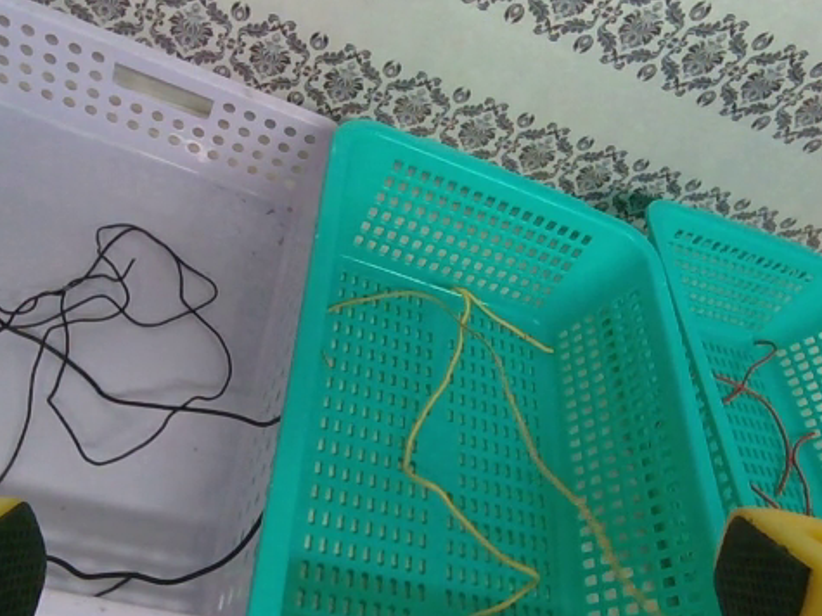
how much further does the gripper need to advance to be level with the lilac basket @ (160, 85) about 16 inches
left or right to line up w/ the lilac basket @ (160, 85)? left
